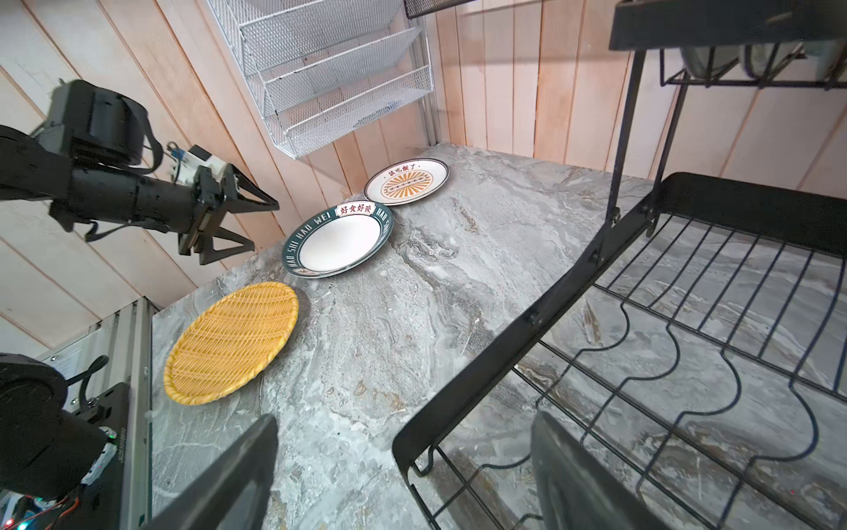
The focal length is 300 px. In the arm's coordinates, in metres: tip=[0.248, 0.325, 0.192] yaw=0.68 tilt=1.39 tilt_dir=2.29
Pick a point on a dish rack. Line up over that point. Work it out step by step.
Dish rack: pixel (532, 316)
Spot straight below the gripper: below the picture
Error right in the picture ≈ 0.087 m
Error up in the picture ≈ 0.123 m
Picture right, in the arm's axes = (cos(yaw), sin(yaw)) = (cos(0.68), sin(0.68)) = (0.778, 0.629)
Picture up, in the arm's axes = (-sin(yaw), cos(yaw)) = (-0.629, 0.778)
Move = error right × picture right + error up × picture up = 0.087 × (0.778, 0.629) + 0.123 × (-0.629, 0.778) = (-0.010, 0.150) m
Goal = tip + move = (0.248, 0.325) + (-0.010, 0.150) = (0.238, 0.475) m
Distance to move = √((-0.010)² + 0.150²) = 0.150 m
Lined up before moving (within 0.02 m)? 0.150 ≥ 0.02, so no
